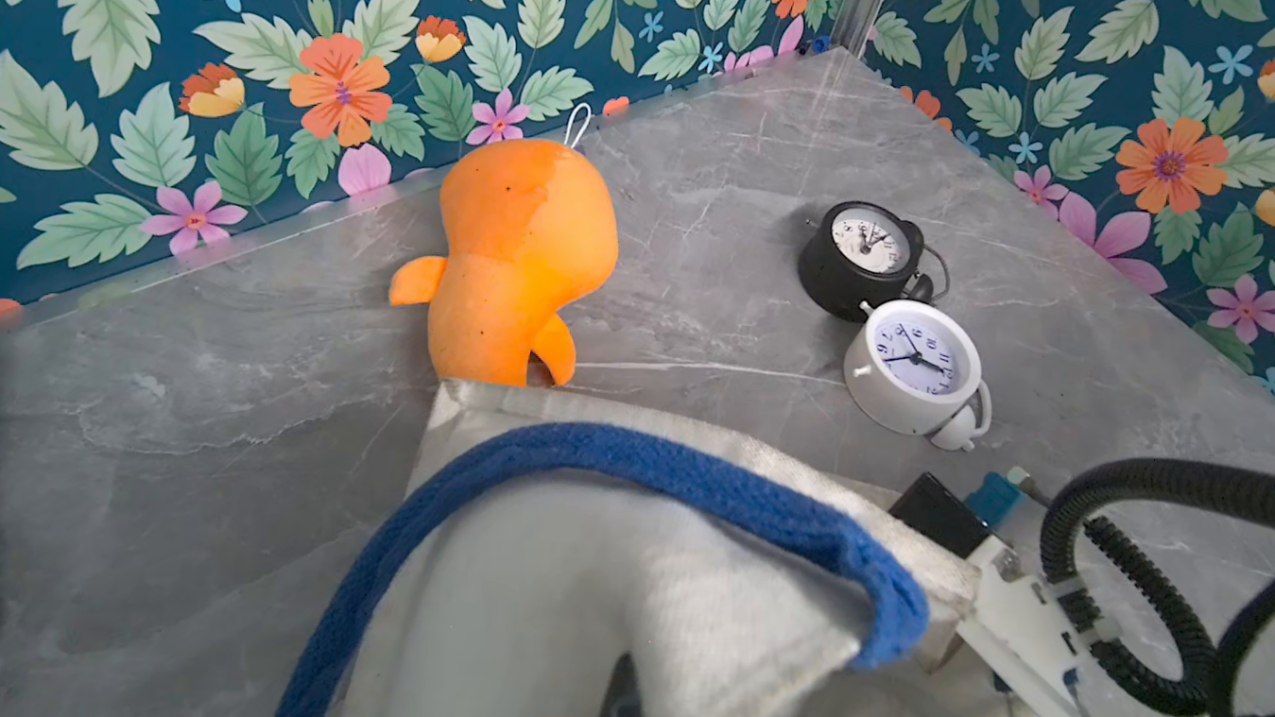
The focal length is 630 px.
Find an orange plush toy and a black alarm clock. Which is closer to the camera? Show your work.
Orange plush toy: pixel (526, 199), depth ≈ 40.0 cm
Black alarm clock: pixel (861, 255), depth ≈ 49.1 cm
Comparison: 40.0 < 49.1
Closer to the camera: orange plush toy
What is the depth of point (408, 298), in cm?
42.0
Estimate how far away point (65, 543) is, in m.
0.339
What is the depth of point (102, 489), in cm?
35.7
